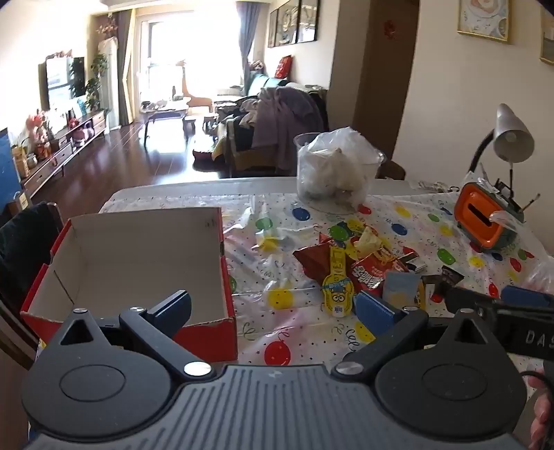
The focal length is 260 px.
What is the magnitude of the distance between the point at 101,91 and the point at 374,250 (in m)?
4.715

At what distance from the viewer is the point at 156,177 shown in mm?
2365

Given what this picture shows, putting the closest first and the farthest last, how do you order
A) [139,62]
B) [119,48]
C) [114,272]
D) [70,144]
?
1. [114,272]
2. [70,144]
3. [119,48]
4. [139,62]

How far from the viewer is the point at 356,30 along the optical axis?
5.387 feet

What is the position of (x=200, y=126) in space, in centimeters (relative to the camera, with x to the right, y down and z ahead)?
(-117.0, -163.8, 376.0)

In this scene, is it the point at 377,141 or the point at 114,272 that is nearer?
the point at 114,272

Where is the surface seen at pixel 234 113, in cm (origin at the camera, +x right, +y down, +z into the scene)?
(-33.8, -99.9, 204.7)

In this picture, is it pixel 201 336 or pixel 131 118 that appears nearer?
pixel 201 336

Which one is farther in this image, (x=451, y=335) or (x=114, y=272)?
(x=114, y=272)

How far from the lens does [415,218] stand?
0.645 meters

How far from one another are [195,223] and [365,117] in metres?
2.267

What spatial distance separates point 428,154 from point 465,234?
64.3 centimetres

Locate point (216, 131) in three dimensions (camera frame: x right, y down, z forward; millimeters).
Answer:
(-636, -1091, 2665)

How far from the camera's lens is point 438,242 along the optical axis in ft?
1.845

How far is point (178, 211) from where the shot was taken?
0.395m

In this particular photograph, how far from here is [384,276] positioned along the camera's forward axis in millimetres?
393

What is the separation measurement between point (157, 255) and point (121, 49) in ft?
15.426

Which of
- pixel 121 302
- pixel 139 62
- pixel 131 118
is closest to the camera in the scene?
pixel 121 302

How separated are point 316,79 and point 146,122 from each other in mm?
2177

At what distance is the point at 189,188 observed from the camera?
666 mm

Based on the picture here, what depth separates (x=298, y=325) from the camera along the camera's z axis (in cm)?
36.2

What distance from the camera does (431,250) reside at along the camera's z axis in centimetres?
53.4

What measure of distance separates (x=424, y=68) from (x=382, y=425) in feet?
4.754
